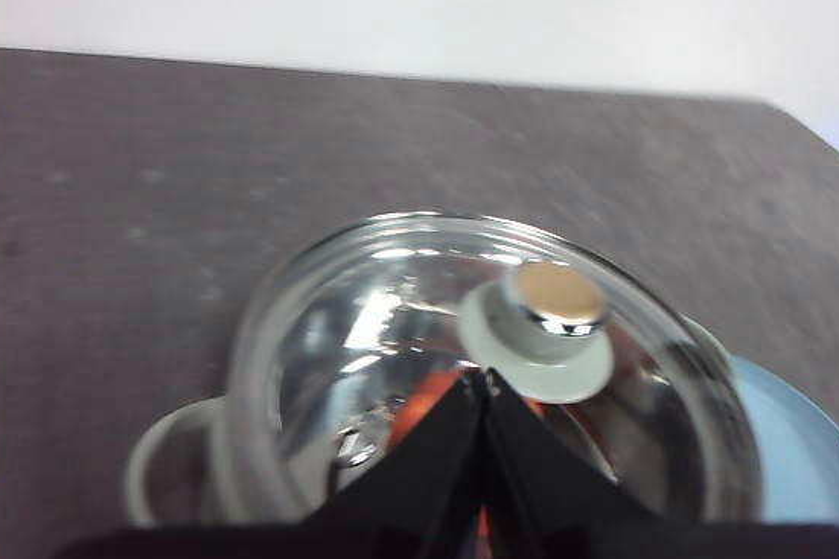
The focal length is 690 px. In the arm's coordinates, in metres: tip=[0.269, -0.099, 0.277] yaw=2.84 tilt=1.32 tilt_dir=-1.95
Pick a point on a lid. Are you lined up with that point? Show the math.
Lid: at (484, 344)
Spot straight below the gripper: below the image
Gap right in the image ≈ 0.028 m
Gap up in the image ≈ 0.115 m
Image right, in the arm's axes = (cos(yaw), sin(yaw)) = (cos(2.84), sin(2.84)) = (-0.955, 0.297)
Image up, in the arm's axes = (-sin(yaw), cos(yaw)) = (-0.297, -0.955)
Move = gap right * image right + gap up * image up = 0.028 * (-0.955, 0.297) + 0.115 * (-0.297, -0.955) = (-0.061, -0.102) m
Target = tip + move = (0.269, -0.099) + (-0.061, -0.102) = (0.208, -0.201) m
Distance to move = sqrt((-0.061)^2 + (-0.102)^2) = 0.119 m
Lined up (within 0.02 m)? 0.119 >= 0.02, so no
